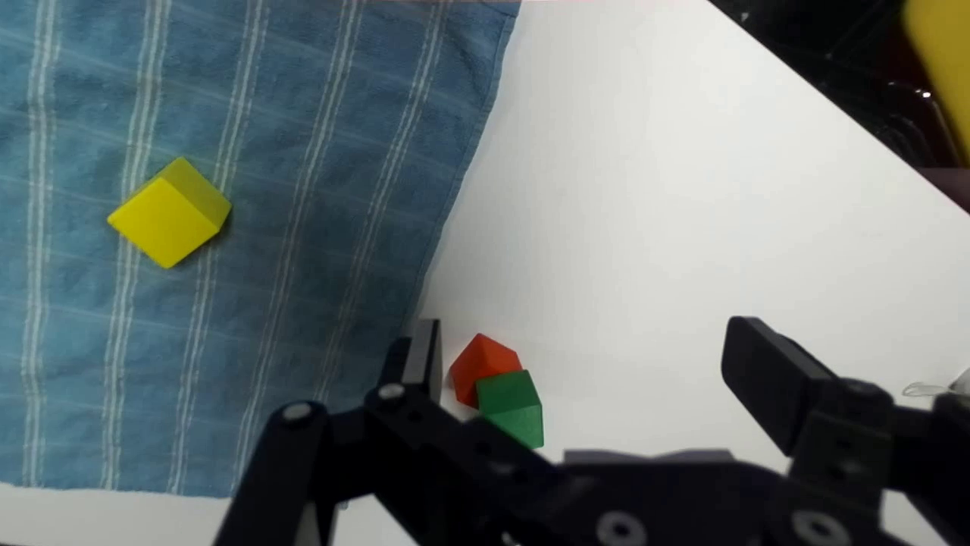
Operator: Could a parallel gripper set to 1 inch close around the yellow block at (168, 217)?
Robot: No
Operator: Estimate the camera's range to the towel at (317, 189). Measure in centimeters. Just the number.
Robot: 40.5
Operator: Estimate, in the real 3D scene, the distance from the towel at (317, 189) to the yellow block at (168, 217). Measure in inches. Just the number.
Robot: 4.1
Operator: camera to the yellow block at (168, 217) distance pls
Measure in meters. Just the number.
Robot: 0.351
